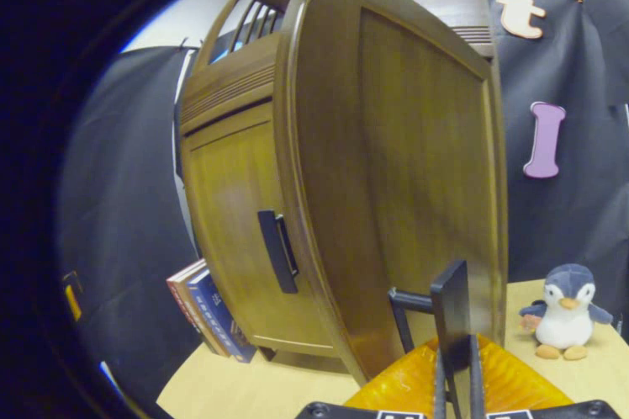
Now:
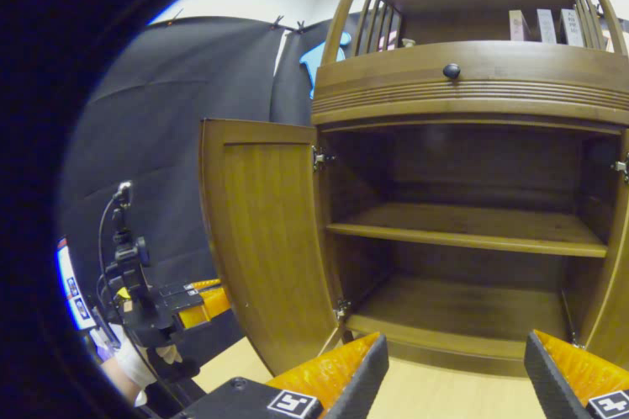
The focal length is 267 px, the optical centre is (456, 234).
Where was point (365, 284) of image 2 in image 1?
hidden
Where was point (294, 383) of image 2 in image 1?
on the gripper
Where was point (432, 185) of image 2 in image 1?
hidden
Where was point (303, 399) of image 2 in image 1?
on the gripper
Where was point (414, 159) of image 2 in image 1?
hidden
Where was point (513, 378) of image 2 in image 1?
hidden
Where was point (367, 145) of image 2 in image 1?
hidden
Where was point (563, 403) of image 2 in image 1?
on the gripper
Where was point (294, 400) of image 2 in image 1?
on the gripper
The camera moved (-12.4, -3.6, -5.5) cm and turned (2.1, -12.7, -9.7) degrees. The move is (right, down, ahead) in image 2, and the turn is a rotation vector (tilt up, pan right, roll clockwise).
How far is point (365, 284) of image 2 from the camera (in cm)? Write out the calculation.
Match in image 1: hidden, so can't triangulate
Depth by eye ≈ 70.1 cm
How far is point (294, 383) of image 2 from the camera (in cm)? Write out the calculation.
Match in image 1: it moves with the camera, so can't triangulate
Depth by eye ≈ 8.1 cm
